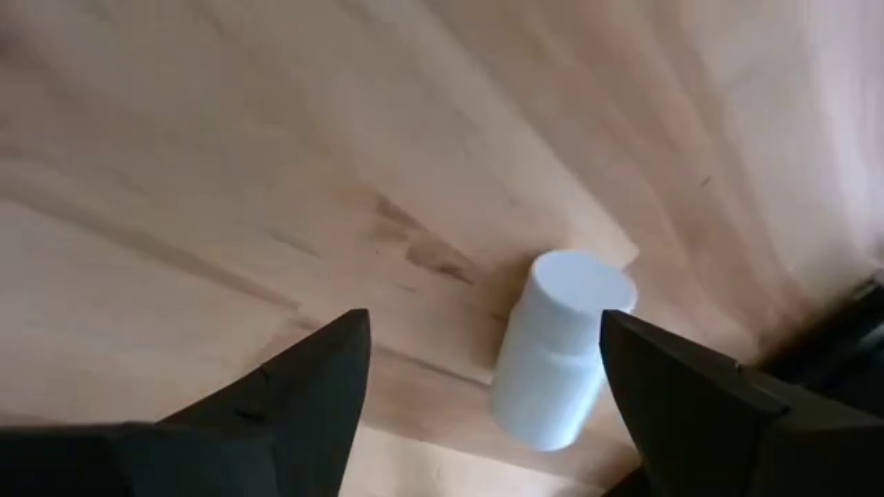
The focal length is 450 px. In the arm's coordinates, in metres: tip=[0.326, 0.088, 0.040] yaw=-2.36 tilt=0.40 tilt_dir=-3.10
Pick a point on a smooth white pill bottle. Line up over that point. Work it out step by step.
Smooth white pill bottle: at (561, 351)
Where the gripper would land: (439, 224)
Offset right in the picture ~ 0.029 m
Offset up in the picture ~ -0.030 m
Picture right, in the arm's axes = (cos(yaw), sin(yaw)) = (cos(-2.36), sin(-2.36)) = (-0.710, -0.704)
Picture up, in the arm's axes = (-sin(yaw), cos(yaw)) = (0.704, -0.710)
Move = offset right * picture right + offset up * picture up = 0.029 * (-0.710, -0.704) + (-0.030) * (0.704, -0.710) = (-0.042, 0.001) m
Target = tip + move = (0.326, 0.088) + (-0.042, 0.001) = (0.284, 0.089) m
Length of the move = sqrt((-0.042)**2 + 0.001**2) = 0.042 m
Already lined up (within 0.02 m)? 0.042 >= 0.02, so no
